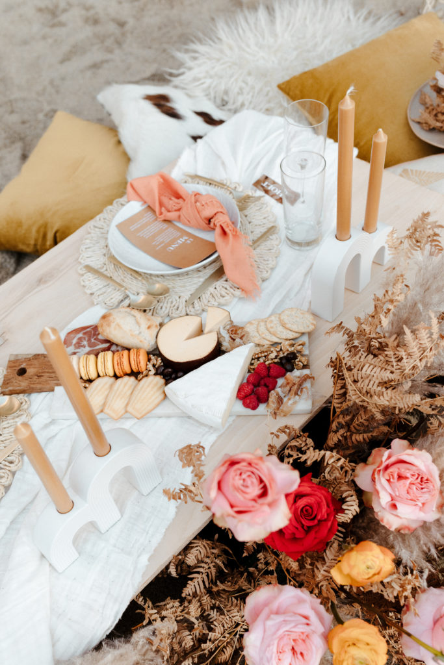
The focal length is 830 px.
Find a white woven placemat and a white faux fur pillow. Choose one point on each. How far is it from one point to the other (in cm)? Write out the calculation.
White woven placemat: at (178, 281), depth ≈ 151.9 cm
White faux fur pillow: at (157, 123), depth ≈ 200.7 cm
Difference in the image plane ≈ 42.0 cm
Depth difference = 200.7 - 151.9 = 48.8 cm
Distance = √(difference in the image plane² + depth difference²) = √(42.0² + 48.8²) = 64.4 cm
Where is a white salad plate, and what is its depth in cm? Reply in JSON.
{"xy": [149, 261], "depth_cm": 154.8}
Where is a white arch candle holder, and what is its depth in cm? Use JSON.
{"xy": [94, 495], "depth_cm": 117.1}
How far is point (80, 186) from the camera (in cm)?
204.4
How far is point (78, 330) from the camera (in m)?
1.446
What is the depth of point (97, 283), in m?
1.535
